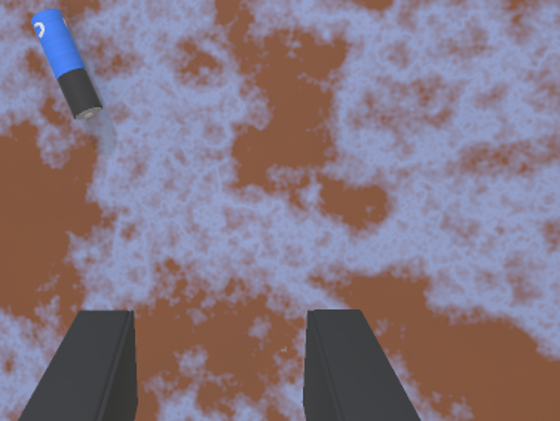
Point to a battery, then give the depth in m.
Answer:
(66, 63), 0.256 m

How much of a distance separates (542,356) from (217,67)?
7.30 inches

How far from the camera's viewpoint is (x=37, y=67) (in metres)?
0.273

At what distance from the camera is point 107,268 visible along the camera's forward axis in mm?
277

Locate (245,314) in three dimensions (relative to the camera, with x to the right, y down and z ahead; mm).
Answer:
(-16, 47, 271)

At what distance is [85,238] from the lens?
0.277 meters

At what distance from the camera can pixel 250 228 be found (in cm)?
26.7

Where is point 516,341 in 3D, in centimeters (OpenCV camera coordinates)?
(9.8, 5.4, 25.8)

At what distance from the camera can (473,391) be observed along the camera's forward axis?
261mm

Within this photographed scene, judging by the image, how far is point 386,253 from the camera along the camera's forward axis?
0.261 m

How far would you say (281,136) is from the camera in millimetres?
262

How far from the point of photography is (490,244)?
255mm
